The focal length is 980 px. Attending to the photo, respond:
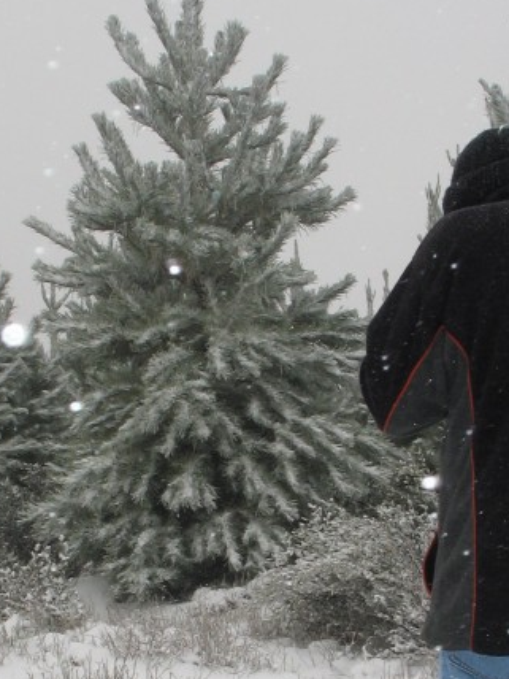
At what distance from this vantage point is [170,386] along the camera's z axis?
9.97 meters

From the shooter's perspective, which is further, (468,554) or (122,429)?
(122,429)

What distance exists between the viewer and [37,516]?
10.6 metres

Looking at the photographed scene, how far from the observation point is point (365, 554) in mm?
7267

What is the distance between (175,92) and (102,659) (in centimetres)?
713

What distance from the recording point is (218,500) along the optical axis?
396 inches

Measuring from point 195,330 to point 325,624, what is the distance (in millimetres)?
4173

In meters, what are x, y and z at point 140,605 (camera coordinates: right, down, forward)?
(-1.15, 2.65, 9.50)

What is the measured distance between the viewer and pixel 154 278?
429 inches

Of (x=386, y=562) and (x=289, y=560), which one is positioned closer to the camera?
(x=386, y=562)

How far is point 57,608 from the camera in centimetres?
766

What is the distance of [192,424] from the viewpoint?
32.3 feet

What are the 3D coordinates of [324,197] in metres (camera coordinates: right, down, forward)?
(0.77, -1.54, 11.17)

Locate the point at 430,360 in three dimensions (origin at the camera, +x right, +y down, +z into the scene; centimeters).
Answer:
(40, 5, 223)

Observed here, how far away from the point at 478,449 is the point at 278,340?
8.28 meters

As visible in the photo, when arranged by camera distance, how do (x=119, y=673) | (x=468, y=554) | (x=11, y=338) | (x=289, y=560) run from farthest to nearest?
(x=11, y=338)
(x=289, y=560)
(x=119, y=673)
(x=468, y=554)

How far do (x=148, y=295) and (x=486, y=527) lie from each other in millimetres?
8921

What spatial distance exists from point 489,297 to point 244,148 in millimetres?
9307

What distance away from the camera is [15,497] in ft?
39.0

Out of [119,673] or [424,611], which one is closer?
[119,673]

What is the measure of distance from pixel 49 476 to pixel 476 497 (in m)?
10.6

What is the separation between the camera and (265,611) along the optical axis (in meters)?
7.71

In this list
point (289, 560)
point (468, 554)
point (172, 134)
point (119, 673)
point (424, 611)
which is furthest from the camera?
point (172, 134)
